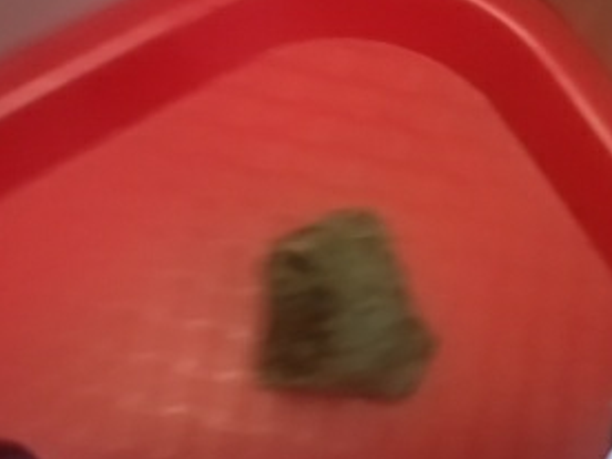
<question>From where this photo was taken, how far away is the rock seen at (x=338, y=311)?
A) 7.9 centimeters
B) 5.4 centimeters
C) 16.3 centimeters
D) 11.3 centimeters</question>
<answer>D</answer>
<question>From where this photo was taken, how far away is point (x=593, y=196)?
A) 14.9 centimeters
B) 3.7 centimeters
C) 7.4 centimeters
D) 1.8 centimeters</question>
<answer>A</answer>
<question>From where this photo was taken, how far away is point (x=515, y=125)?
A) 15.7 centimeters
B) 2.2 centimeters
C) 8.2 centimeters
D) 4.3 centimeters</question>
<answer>A</answer>
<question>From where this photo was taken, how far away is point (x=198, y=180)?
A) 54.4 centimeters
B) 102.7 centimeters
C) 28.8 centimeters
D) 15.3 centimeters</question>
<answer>D</answer>
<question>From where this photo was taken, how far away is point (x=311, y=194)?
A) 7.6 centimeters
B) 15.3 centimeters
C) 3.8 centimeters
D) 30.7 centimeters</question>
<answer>B</answer>
